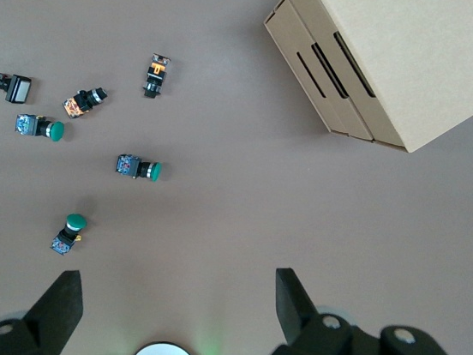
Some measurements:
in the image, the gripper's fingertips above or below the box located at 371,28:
below
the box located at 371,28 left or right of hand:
right
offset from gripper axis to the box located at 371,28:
right by 20.1 cm, up by 17.4 cm
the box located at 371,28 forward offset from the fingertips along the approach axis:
21.9 cm
